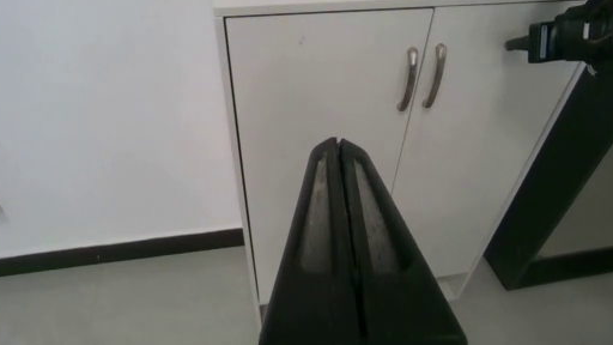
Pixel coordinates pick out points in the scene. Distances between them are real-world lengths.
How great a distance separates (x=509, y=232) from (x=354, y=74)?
87.8cm

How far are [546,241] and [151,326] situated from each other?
3.638 ft

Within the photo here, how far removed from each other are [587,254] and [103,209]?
1416 mm

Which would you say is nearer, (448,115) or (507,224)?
(448,115)

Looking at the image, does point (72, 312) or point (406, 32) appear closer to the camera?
point (406, 32)

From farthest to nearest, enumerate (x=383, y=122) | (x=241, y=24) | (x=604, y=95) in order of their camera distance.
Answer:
(x=604, y=95) → (x=383, y=122) → (x=241, y=24)

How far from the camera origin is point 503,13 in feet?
1.799

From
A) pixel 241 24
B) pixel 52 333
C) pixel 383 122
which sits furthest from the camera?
pixel 52 333

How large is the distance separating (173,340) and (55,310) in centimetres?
35.9

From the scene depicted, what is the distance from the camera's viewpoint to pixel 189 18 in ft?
2.543

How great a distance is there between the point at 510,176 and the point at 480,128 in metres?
0.188

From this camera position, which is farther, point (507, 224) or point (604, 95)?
point (507, 224)

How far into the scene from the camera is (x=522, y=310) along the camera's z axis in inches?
46.13

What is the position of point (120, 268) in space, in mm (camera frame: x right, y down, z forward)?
(-571, 296, 1194)

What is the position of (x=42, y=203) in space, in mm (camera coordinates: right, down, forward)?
(-696, 80, 1022)

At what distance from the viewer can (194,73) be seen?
857 mm

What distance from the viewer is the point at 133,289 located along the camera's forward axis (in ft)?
3.788

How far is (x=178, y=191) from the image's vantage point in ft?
3.536

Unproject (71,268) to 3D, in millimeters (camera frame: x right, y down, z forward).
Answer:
(-720, 295, 1189)

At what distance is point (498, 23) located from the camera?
1.827ft

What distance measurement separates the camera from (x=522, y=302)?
1189 millimetres

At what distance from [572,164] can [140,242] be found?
1.181m

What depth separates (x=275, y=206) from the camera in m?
0.697
